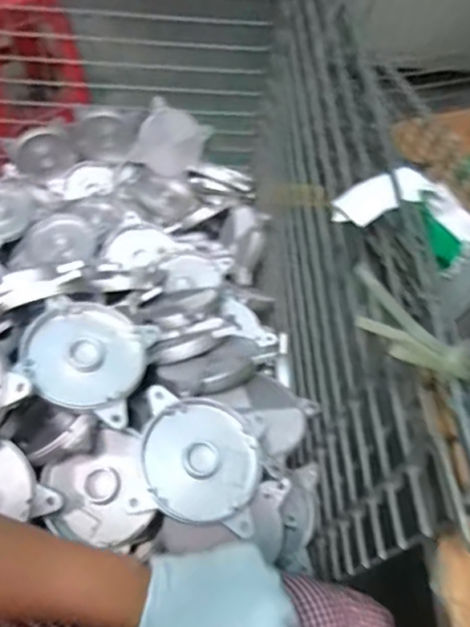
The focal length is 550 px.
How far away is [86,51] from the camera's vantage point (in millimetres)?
1155

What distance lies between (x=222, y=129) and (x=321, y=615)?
1.011 meters

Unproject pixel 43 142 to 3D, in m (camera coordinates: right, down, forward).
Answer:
(-0.427, -0.379, 1.228)

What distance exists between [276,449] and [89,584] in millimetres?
329

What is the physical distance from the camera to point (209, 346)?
2.408ft

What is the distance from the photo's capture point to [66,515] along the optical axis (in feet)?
1.993

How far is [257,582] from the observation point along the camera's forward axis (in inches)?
16.42

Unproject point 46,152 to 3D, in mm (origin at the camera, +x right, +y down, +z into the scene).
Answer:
(-426, -362, 1245)

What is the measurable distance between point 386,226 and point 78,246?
0.697m

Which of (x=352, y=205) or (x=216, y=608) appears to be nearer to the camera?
(x=216, y=608)

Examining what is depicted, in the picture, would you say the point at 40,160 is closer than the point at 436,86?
Yes

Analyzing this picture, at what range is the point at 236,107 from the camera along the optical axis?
1209 millimetres

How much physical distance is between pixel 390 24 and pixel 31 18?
0.915 metres

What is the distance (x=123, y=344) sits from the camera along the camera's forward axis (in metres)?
0.662

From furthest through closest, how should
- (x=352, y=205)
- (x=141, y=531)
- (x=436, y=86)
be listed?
1. (x=436, y=86)
2. (x=141, y=531)
3. (x=352, y=205)

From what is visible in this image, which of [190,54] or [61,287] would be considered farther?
[190,54]

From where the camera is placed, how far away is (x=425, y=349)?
0.387 metres

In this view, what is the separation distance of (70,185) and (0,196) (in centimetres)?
23.8

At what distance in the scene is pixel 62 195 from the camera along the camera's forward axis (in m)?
1.292

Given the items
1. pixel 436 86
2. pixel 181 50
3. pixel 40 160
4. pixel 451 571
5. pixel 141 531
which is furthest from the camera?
pixel 436 86

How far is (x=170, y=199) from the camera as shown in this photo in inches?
47.53

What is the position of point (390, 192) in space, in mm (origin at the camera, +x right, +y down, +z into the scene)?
(136, -105, 495)

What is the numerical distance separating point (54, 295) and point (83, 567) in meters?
0.380
